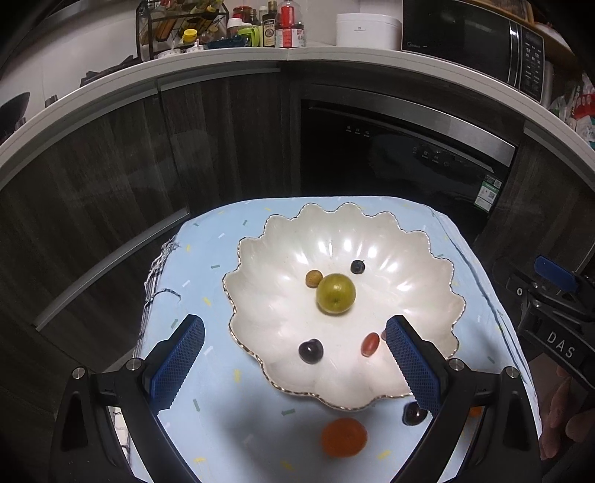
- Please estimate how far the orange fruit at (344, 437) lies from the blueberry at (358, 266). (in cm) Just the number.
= 22.5
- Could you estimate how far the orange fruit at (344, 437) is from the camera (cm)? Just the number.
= 15.3
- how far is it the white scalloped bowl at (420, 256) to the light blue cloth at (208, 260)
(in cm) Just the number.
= 32.1
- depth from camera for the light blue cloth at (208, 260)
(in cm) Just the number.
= 34.7
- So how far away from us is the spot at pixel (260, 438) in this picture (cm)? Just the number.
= 17.6
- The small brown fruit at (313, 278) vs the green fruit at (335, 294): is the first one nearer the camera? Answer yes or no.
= No.
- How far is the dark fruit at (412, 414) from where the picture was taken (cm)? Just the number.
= 16.9
